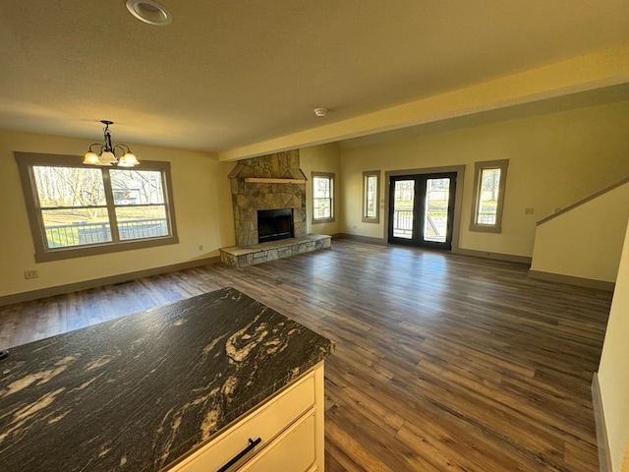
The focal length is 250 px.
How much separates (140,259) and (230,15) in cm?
471

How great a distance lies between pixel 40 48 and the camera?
61.6 inches

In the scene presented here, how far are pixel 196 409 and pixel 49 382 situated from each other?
0.57 metres

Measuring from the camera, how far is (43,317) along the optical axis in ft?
10.8

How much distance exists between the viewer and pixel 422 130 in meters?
5.98

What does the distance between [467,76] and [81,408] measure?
298cm

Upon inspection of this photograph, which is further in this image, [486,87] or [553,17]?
[486,87]

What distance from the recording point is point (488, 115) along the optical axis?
4961 millimetres

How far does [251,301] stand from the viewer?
5.07ft

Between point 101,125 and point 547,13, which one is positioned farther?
point 101,125

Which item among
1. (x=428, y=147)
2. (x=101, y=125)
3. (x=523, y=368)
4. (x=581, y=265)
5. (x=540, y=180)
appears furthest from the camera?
(x=428, y=147)

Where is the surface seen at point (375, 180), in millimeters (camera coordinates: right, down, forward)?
(1777, -1606, 7293)

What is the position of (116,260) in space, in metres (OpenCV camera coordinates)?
(-3.52, 0.43, 4.48)

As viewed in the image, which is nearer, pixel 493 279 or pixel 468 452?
pixel 468 452

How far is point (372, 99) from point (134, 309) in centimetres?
401

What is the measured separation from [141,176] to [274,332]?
4.87 metres

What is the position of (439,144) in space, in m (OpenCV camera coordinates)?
(2.95, -2.17, 5.94)

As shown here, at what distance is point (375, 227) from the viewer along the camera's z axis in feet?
24.3

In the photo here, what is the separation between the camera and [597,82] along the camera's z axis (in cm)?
181

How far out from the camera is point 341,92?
2355 mm

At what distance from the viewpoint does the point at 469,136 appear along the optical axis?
18.1 feet

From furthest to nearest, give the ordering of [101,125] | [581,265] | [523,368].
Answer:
[581,265] > [101,125] > [523,368]

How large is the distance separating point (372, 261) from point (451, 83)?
384cm
